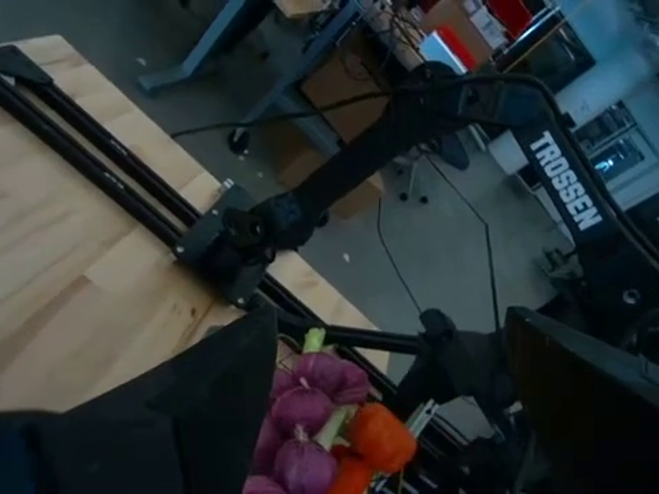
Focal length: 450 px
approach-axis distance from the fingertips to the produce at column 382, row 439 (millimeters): 276
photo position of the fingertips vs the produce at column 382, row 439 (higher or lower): higher
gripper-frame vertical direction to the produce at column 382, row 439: down
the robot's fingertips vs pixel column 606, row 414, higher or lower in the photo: higher
